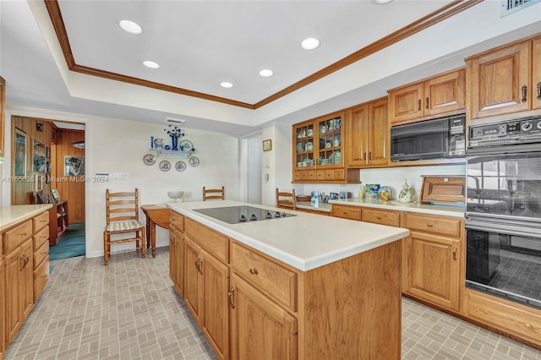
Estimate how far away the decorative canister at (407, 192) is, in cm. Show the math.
Edge pixels: (406, 180), (406, 202)
Actual size ~ 25.5 cm
Size in pixels = 202 - 180 = 22 px
Focal length ~ 240 px
Distance from the camera = focal length * actual size / size in pixels = 240 * 25.5 / 22 = 278.2 cm
